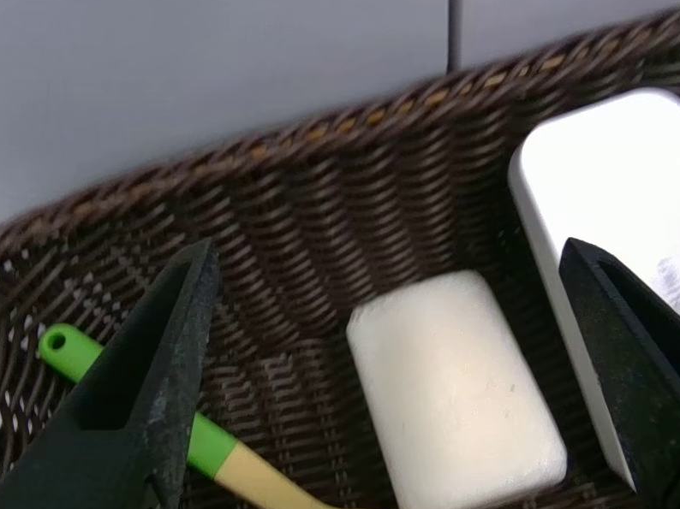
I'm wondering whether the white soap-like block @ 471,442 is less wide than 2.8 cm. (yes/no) No.
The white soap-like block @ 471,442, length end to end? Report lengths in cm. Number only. 9.0
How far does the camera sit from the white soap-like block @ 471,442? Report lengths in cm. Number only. 19.6
